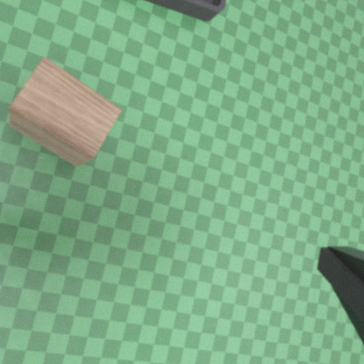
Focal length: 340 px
For the arm to point straight at the block at (62, 113), its up/down shift in the gripper's own frame is 0.8 inches up.
For the fingers to line up with the block at (62, 113), the hand should shift 1.9 inches to the left.
The block at (62, 113) lies at roughly 8.7 inches from the camera.
